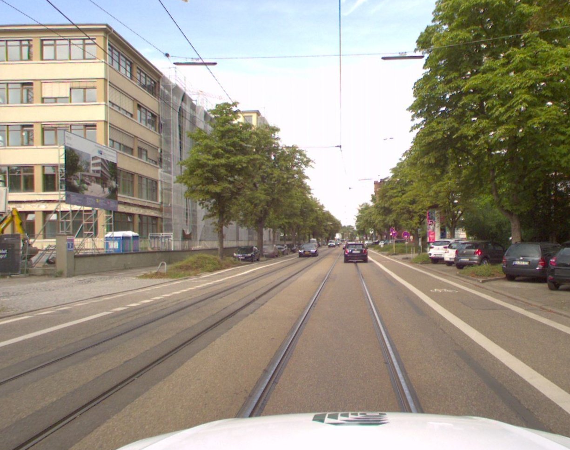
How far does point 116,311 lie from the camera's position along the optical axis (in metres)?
10.9

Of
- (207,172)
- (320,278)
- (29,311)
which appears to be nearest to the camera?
(29,311)

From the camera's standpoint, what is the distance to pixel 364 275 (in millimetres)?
19345

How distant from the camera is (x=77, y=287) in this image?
59.9ft

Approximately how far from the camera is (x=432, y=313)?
358 inches

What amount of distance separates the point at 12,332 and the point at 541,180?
2363 centimetres

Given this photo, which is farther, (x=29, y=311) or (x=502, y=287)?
(x=502, y=287)

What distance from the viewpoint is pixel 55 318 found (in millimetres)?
10319

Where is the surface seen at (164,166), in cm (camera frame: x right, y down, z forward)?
(-1343, -665, 5503)

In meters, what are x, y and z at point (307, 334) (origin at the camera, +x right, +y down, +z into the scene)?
(0.41, 1.76, 7.34)

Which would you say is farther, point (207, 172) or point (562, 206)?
point (207, 172)

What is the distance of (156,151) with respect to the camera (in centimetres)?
5513

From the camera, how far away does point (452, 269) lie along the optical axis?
22319 mm

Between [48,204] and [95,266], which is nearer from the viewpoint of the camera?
[95,266]

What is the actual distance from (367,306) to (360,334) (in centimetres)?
325

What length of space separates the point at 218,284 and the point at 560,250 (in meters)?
12.1

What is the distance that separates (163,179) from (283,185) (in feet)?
61.0

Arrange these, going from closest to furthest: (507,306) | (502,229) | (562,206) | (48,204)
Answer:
(507,306)
(562,206)
(502,229)
(48,204)

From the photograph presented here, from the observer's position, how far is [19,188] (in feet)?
147

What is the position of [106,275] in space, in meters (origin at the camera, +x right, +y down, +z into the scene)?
(-8.59, 2.53, 23.64)

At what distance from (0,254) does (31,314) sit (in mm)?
12964

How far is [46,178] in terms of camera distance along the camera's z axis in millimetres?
54151

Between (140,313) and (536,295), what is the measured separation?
1003cm
